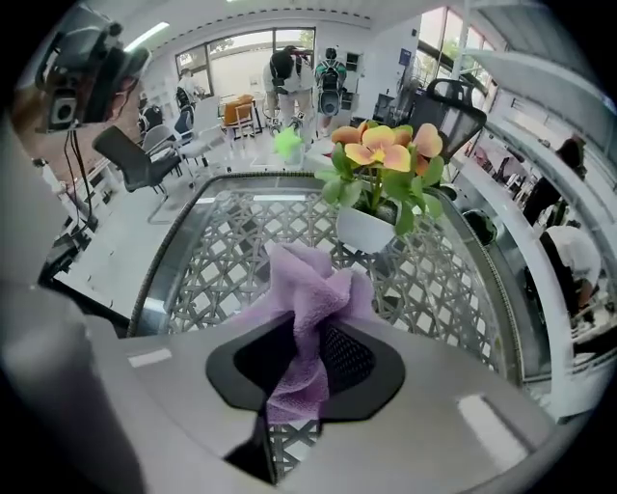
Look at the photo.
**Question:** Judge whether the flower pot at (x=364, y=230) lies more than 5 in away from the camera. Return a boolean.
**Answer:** true

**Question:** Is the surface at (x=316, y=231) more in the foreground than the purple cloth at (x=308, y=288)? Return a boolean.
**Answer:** false

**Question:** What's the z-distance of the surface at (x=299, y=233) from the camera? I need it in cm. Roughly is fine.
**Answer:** 22 cm.

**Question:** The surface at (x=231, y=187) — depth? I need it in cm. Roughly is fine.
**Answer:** Approximately 28 cm.

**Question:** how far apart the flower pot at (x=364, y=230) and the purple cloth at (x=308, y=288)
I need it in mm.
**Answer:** About 98 mm, straight-line.

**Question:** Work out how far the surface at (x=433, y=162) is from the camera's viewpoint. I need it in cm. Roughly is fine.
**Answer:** 10 cm from the camera.

